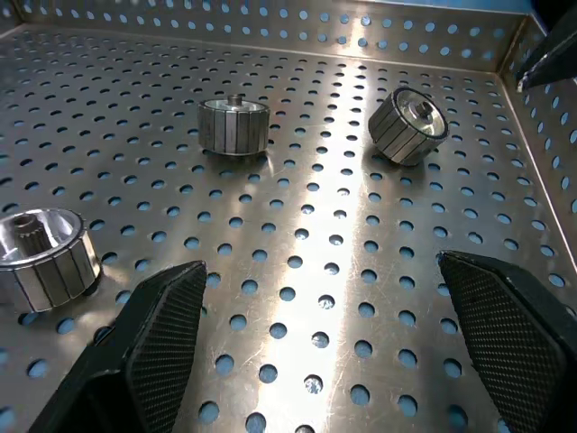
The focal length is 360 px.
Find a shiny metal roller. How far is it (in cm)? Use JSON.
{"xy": [49, 262], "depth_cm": 11.7}
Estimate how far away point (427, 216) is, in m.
0.172
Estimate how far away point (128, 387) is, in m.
0.060
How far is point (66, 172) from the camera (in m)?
0.182
